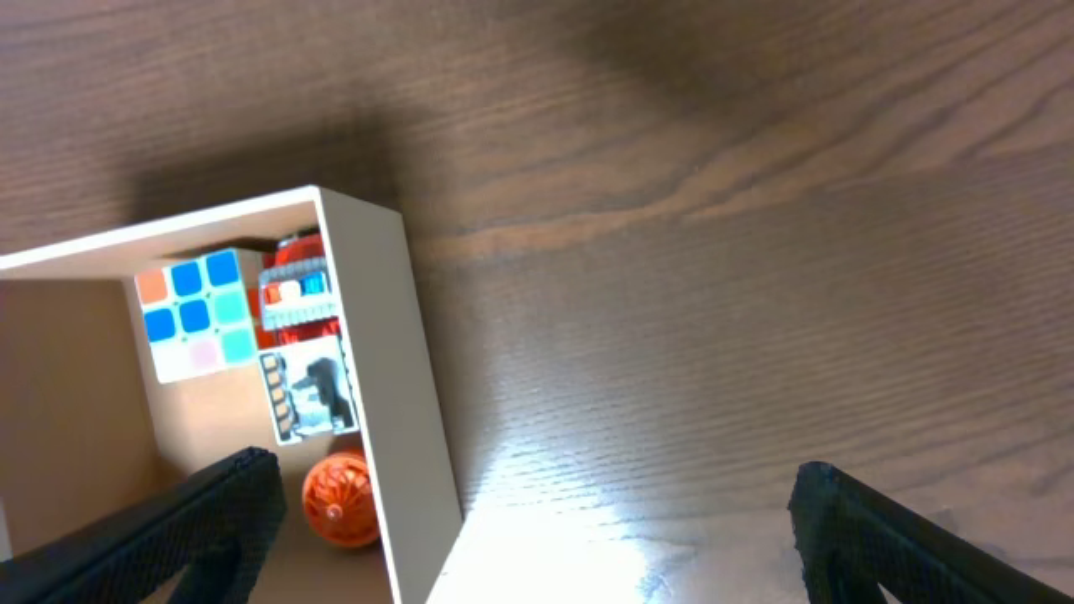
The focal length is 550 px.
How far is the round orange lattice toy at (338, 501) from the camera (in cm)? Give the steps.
Real size ~ 4.6 cm
Edges: (330, 457), (346, 545)
Size in pixels = sqrt((346 - 330)**2 + (545 - 457)**2) = 89 px
Depth = focal length * real size / size in pixels = 550 * 4.6 / 89 = 28.4 cm
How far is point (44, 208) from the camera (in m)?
0.336
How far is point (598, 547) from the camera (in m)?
0.309
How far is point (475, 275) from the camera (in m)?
0.310
